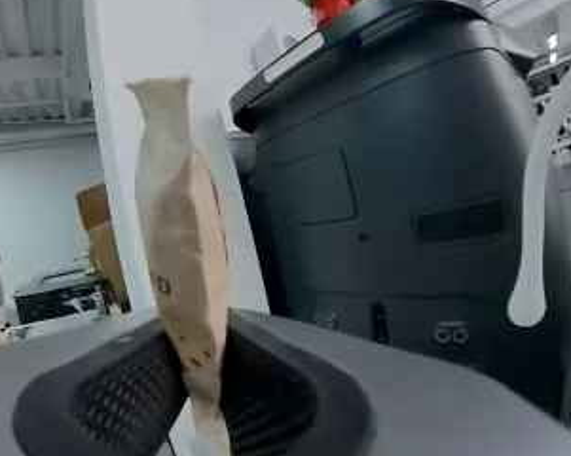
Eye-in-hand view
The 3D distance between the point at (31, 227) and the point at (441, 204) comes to 426.0cm.
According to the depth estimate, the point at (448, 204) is 39.1cm from the camera.
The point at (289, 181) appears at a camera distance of 56.9cm.
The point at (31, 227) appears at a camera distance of 285.4cm.
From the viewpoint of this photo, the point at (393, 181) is 43.0cm away.
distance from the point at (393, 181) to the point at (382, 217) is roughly 5.8cm
